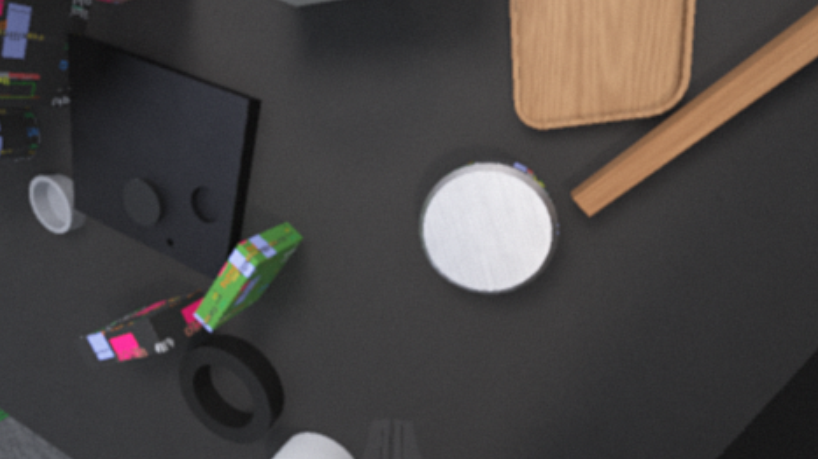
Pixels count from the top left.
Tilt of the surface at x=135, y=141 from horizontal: 0°
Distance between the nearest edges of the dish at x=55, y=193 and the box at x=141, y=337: 11 cm
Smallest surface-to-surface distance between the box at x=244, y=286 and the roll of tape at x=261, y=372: 5 cm
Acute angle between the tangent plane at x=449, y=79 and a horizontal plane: 0°
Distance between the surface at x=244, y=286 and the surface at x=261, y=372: 12 cm
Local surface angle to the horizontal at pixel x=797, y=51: 0°
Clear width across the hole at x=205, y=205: 3 cm
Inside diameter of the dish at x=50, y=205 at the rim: 5 cm
